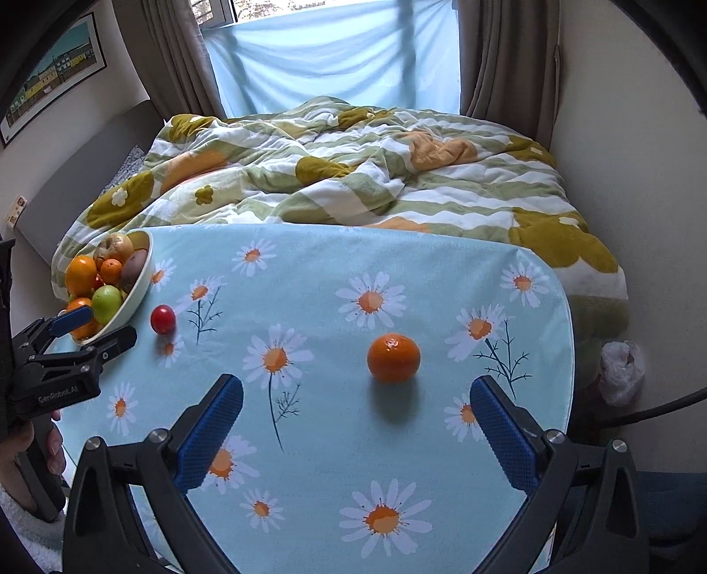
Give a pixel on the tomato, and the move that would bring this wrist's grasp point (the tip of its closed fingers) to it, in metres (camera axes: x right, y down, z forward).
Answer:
[163, 318], offset (-0.201, -0.019, 0.104)

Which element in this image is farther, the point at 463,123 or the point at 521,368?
the point at 463,123

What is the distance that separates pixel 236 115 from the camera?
1.240 m

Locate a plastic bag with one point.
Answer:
(621, 373)

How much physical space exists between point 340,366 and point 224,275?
6.78 inches

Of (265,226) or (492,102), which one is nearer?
(265,226)

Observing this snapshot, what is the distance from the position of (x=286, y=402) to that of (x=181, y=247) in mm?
274

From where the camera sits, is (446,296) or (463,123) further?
(463,123)

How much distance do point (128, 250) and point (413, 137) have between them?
29.37 inches

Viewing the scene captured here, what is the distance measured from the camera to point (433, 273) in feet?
0.824

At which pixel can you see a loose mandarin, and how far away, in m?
(393,356), 0.180 m

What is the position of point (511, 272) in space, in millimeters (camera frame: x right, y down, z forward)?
(160, -30, 242)

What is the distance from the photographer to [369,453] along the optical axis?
17.4 cm

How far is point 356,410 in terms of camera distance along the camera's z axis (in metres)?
0.193

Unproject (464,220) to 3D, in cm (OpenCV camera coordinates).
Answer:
(21.9, -16.1, 49.2)

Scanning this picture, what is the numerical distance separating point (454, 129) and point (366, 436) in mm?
1026

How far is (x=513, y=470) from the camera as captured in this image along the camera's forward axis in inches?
2.61

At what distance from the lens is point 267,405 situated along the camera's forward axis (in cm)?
20.0

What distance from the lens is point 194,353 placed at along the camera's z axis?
23.2cm

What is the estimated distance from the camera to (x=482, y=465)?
15.6 centimetres

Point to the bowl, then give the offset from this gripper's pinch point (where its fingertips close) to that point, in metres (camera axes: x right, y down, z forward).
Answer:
(142,282), offset (-0.261, -0.060, 0.130)
